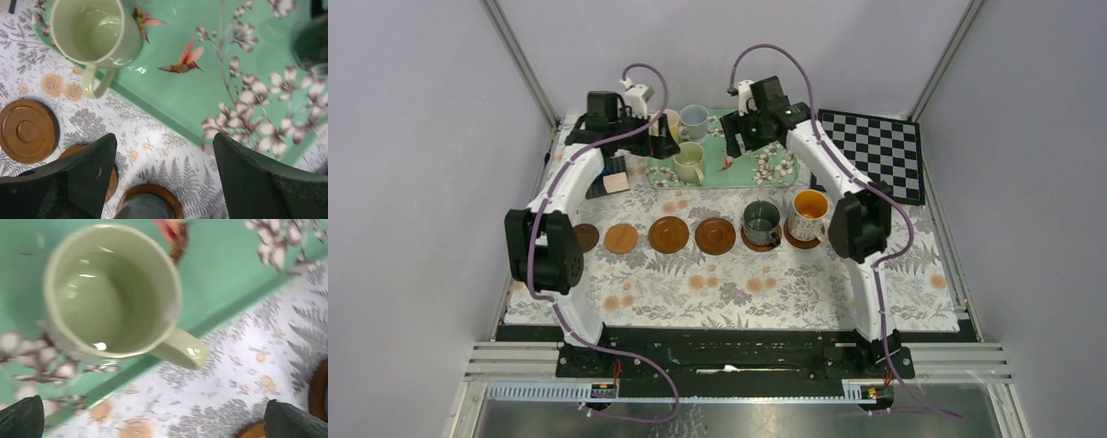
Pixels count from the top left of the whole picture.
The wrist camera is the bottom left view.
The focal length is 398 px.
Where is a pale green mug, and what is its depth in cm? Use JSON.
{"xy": [113, 294], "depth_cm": 33.9}
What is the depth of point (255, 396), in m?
0.384
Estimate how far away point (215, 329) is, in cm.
35.8
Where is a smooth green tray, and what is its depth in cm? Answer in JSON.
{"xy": [9, 256], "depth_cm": 32.1}
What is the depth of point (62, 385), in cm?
32.4
